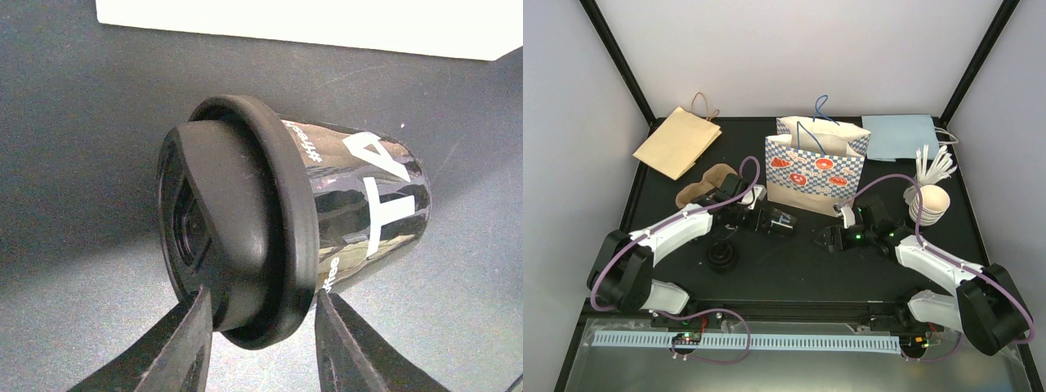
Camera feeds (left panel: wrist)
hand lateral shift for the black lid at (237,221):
0.007 m left
